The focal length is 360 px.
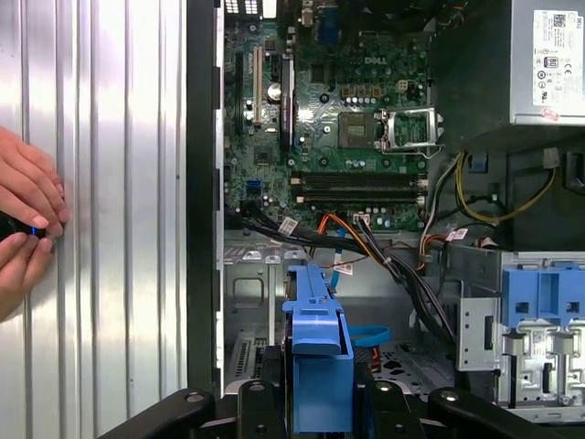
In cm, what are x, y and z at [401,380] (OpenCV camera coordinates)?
(11.4, 16.1, 36.8)

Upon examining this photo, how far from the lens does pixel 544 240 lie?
39.1 cm

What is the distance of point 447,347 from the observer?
328mm

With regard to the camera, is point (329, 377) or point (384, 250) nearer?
point (329, 377)

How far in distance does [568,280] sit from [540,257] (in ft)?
0.086

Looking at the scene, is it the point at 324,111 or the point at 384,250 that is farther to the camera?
the point at 324,111

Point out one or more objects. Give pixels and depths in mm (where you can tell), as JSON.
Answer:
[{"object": "blue carrier", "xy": [315, 344], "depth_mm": 124}, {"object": "blue flat cable", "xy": [367, 335]}]

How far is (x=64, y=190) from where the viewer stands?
43.1 centimetres

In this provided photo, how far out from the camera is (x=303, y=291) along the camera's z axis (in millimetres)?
178

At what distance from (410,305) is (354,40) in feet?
1.082

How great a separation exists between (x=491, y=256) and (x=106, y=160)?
0.425 meters

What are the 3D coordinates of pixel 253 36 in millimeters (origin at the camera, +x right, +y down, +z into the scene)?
(-43, -218, 419)

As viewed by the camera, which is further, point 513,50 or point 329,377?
point 513,50

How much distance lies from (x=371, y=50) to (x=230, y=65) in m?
0.167

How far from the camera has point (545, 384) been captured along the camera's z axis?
30.0 cm

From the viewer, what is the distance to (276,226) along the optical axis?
0.365 meters

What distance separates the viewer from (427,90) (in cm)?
43.5

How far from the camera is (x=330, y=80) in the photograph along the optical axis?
0.421 meters
